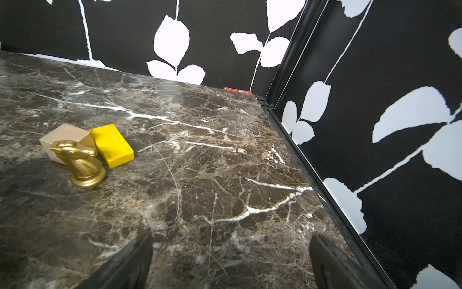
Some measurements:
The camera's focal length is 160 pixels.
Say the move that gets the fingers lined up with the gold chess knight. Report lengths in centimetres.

left 14.3cm, up 0.6cm

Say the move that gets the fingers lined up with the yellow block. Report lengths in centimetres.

left 14.5cm, up 0.2cm

